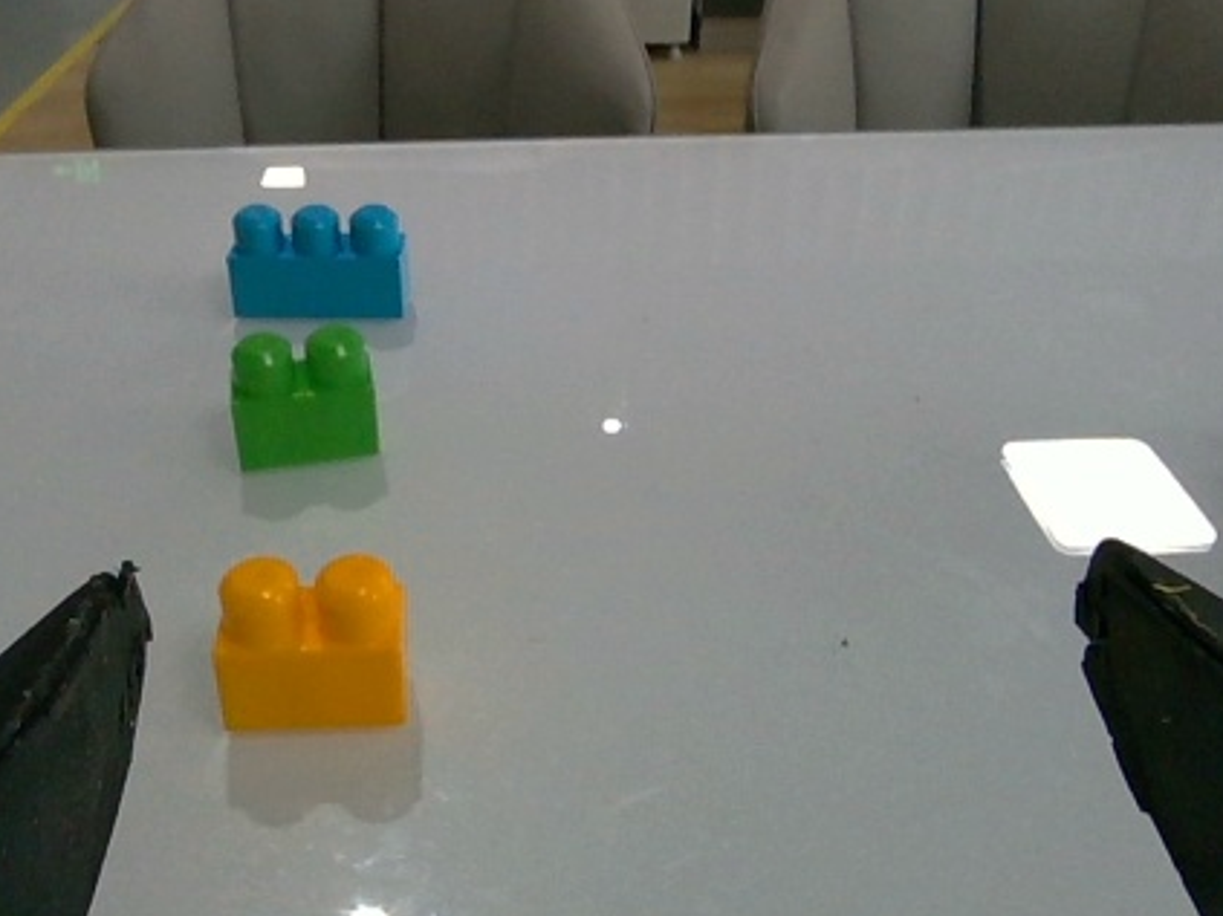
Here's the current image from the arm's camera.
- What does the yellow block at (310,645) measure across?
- 2.5 inches
